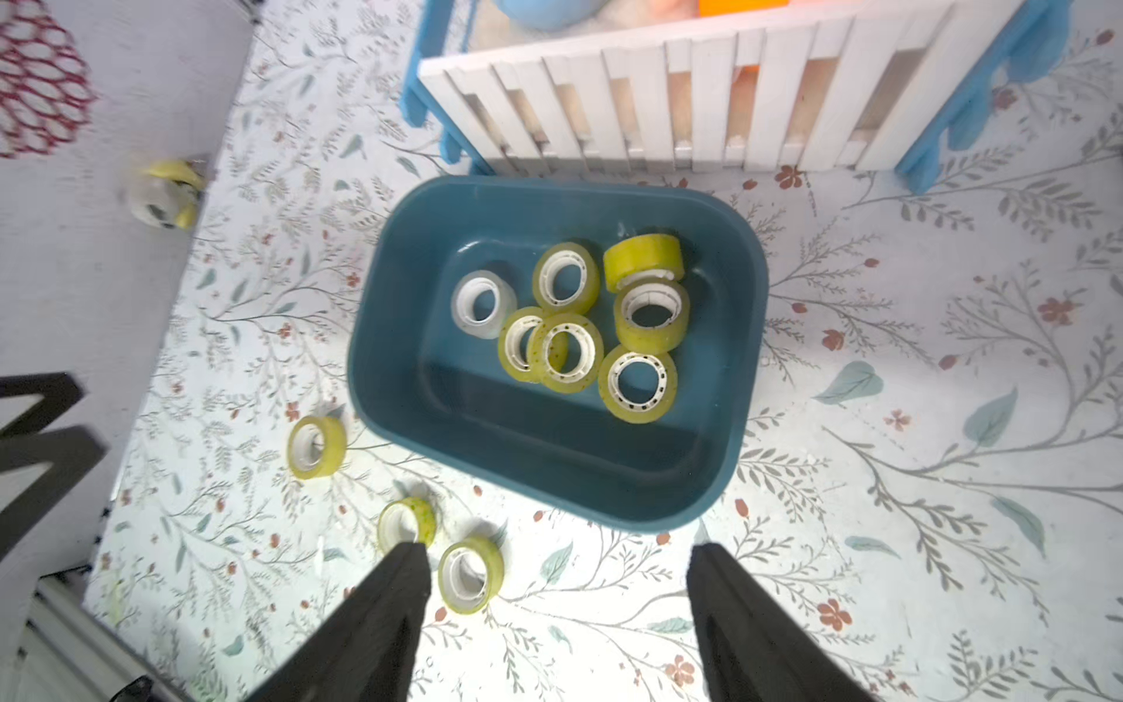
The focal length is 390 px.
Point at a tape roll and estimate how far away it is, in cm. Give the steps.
Position in the image: (469, 571)
Edges: (440, 590), (502, 559)
Size in pixels = sqrt((502 - 440)^2 + (590 - 559)^2) = 69 px
True size: about 4.7 cm
Distance from the camera = focal length * true size / size in pixels = 390 * 4.7 / 69 = 26.6 cm
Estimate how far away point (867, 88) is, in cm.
18.4
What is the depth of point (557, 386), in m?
0.251
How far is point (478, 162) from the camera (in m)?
0.311
